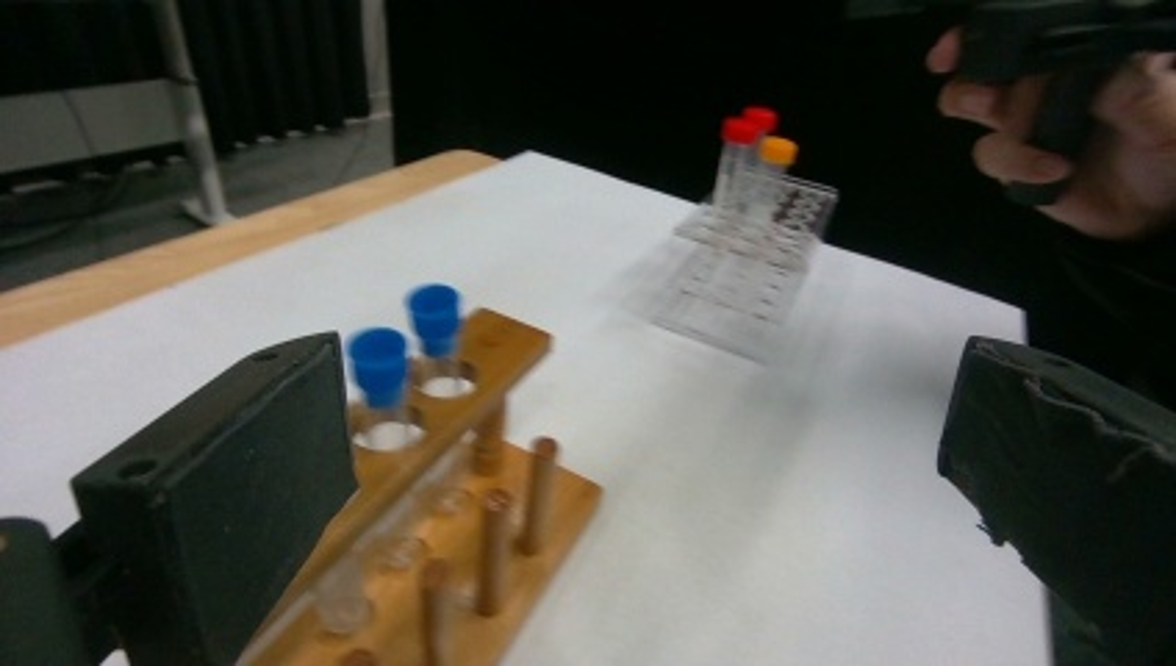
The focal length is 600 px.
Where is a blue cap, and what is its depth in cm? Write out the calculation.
Position in the image: (378, 345)
Opposite edges: (377, 328), (377, 406)
Size in the image = 406 - 328 = 78 px
Real size ~ 2.1 cm
Depth = focal length * real size / size in the image = 600 * 2.1 / 78 = 16.2 cm
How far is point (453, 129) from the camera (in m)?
1.534
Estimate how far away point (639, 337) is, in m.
0.400
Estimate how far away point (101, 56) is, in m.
1.717
